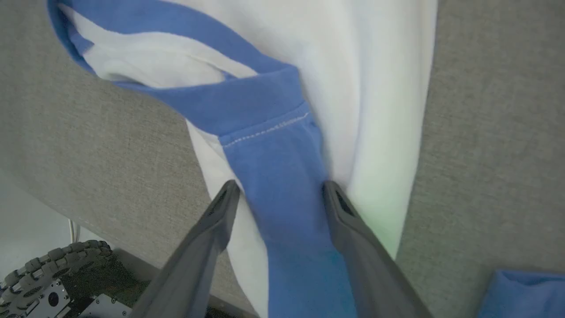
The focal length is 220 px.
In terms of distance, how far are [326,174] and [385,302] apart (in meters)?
0.061

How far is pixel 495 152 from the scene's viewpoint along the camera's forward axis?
99mm

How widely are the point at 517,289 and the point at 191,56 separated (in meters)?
0.184

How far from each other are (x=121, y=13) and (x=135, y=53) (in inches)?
1.17

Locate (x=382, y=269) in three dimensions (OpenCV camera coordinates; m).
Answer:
(0.030, 0.033, 0.065)

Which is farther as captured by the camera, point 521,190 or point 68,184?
point 68,184

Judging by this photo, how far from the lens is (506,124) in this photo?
98 mm

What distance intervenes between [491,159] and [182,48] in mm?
156

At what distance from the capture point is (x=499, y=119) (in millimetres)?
99

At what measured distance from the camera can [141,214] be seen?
0.470ft

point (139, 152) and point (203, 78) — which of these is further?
point (139, 152)

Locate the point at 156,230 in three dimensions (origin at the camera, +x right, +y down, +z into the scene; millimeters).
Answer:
(-82, 48, 143)

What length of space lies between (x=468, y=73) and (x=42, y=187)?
29.0 centimetres

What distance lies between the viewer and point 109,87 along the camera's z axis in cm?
13.4

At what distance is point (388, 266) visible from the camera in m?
0.065

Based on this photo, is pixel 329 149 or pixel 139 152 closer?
pixel 329 149

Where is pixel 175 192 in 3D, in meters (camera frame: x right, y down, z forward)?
(-0.065, 0.021, 0.133)

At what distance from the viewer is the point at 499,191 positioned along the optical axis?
9.8 cm

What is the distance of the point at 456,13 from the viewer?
101mm

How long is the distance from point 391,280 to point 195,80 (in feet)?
0.363

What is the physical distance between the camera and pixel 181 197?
13.3 cm
